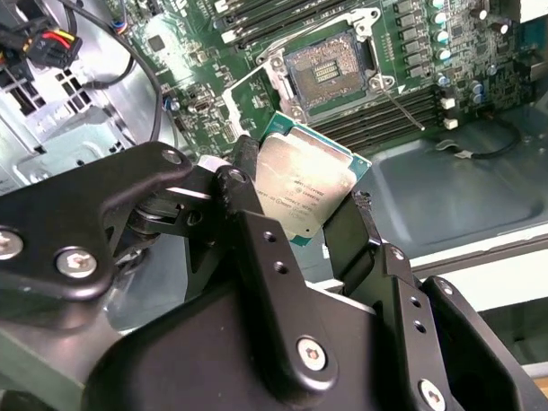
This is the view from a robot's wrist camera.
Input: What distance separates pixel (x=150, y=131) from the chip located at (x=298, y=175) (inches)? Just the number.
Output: 9.8
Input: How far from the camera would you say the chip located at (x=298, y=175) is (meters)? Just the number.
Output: 0.146
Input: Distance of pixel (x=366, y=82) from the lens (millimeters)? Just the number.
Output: 298
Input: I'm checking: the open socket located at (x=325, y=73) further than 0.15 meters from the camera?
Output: yes
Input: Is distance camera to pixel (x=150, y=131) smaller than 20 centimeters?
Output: no
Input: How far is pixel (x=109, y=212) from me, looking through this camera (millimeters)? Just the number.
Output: 78
